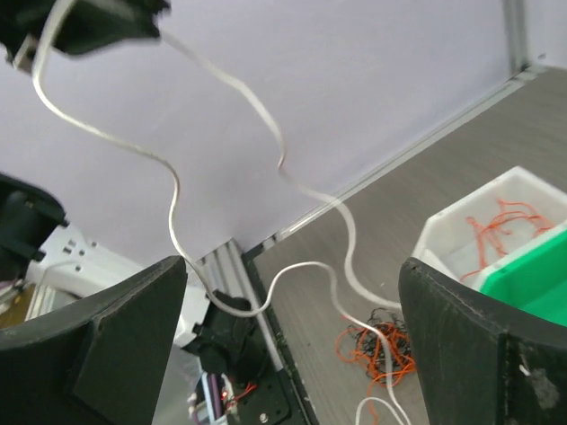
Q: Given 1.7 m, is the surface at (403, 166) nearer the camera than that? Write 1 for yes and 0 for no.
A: 1
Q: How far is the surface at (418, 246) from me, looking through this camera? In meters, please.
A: I'd estimate 0.537 m.
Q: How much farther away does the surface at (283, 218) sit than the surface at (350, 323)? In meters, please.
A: Around 0.295 m deeper.
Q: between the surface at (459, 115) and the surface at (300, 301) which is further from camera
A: The surface at (459, 115) is the more distant one.
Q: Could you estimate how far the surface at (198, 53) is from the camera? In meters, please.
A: I'd say 0.633 m.
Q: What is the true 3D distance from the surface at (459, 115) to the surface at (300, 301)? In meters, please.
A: Estimated: 0.532 m.
